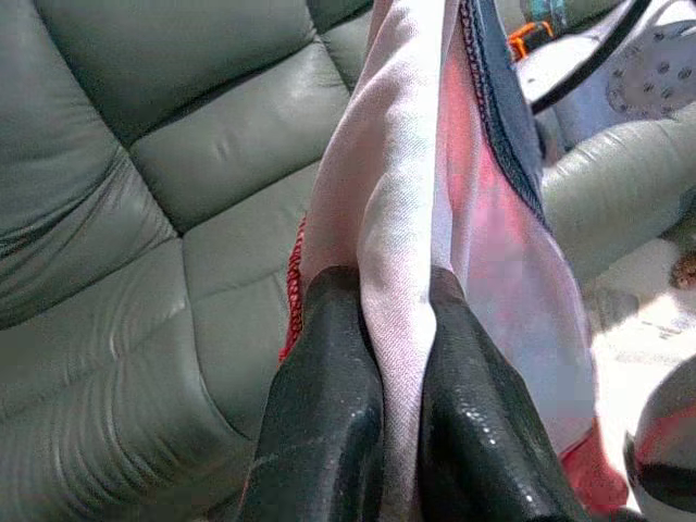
measured depth of pixel (x=173, y=300) - 781mm
depth of pixel (x=619, y=253) - 865mm
estimated depth of pixel (x=10, y=481) - 588mm
pixel (x=69, y=134) distance to camera - 864mm
camera depth of pixel (x=266, y=248) - 803mm
camera-to-pixel (x=202, y=253) distance - 859mm
depth reading for pixel (x=156, y=237) - 932mm
